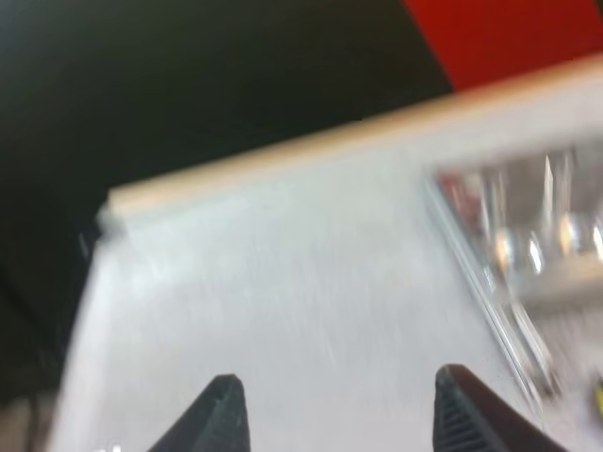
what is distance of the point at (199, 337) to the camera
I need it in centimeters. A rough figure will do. Approximately 53 centimeters.
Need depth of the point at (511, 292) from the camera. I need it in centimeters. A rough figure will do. Depth: 43 centimeters.
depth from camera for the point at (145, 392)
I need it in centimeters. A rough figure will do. That's 49 centimeters.
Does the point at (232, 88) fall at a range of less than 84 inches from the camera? Yes
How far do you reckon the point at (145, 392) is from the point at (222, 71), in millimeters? About 615 millimeters.
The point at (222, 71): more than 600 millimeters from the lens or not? Yes
